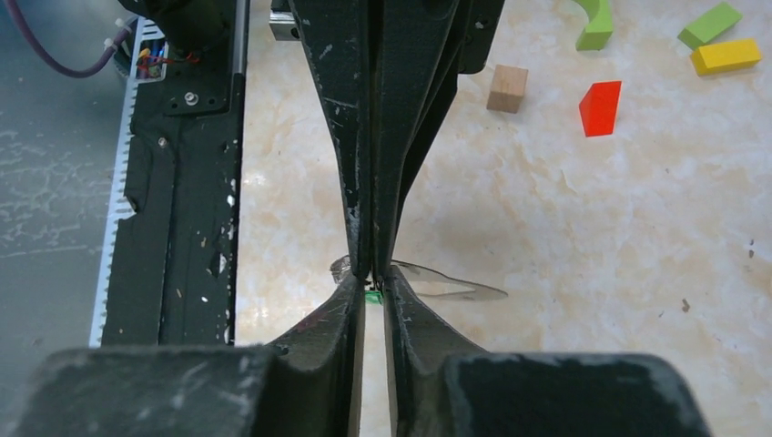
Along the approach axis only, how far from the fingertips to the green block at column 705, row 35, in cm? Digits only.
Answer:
29.6
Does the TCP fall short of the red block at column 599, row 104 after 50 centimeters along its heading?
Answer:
no
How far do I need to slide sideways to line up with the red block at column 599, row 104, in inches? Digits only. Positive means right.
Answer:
7.8
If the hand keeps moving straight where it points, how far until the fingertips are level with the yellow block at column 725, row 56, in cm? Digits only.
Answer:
27.3
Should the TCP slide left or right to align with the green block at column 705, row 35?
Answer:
right
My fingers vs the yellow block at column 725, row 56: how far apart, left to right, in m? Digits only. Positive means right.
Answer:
0.323
